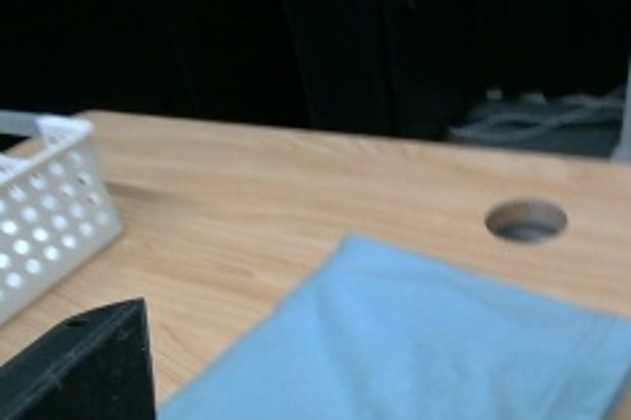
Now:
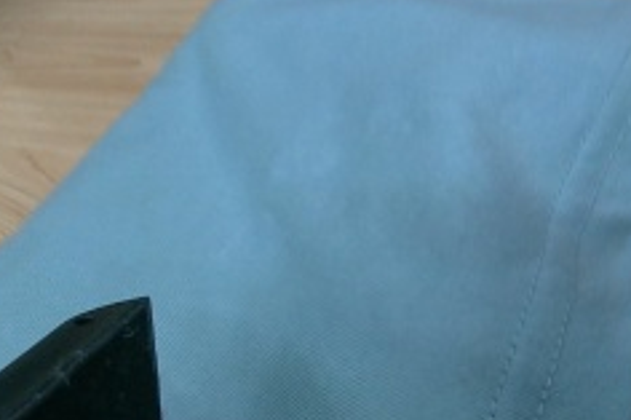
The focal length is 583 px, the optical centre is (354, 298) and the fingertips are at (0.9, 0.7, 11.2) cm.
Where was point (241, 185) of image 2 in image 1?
[349, 389]
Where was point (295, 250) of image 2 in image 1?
out of view
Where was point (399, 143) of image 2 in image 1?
[449, 382]
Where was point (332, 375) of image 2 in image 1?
out of view
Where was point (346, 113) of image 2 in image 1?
[415, 357]
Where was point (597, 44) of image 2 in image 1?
[557, 342]
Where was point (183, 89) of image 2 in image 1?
[305, 316]
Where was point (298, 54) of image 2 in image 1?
[386, 312]
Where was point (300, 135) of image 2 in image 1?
[388, 365]
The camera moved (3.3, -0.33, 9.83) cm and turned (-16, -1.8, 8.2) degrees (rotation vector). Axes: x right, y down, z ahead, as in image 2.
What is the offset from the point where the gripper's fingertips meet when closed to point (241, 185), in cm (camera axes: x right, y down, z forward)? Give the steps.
Same point in image 1: (349, 389)
Lens distortion: small
With the camera's turn undone = (349, 389) rotated by (16, 1.8, -8.2) degrees = (369, 224)
Disparity in x = 369 - 241 = 128 px
Pixels from centre = 369 - 354 = 15 px
Depth = (focal length · move right - pixels from centre · move ahead) / disparity = (583 · 3.3 - 15 · 9.83) / 128 = (1923.9 - 147.45) / 128 = 1776.45 / 128 = 13.9 cm
Right of the camera = (x - centre x) · depth / focal length = (241 - 354) · 13.9 / 583 = -2.7 cm
Down from the camera = (y - centre y) · depth / focal length = (185 - 298) · 13.9 / 583 = -2.7 cm
Offset = (right, down, depth) - fingertips = (-2.7, -2.7, 13.9) - (0.9, 0.7, 11.2) = (-3.6, -3.4, 2.7) cm
Between the fingers? no
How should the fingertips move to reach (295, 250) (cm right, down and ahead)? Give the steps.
Same point in image 1: out of view, so can't triangulate
Depth by eye ≈ 12.3 cm
Right of the camera = (x - centre x) · depth / focal length = (295 - 354) · 12.3 / 583 = -1.2 cm
Down from the camera = (y - centre y) · depth / focal length = (250 - 298) · 12.3 / 583 = -1.0 cm
Offset = (right, down, depth) - fingertips = (-1.2, -1.0, 12.3) - (0.9, 0.7, 11.2) = (-2.1, -1.7, 1.1) cm
Between the fingers? no
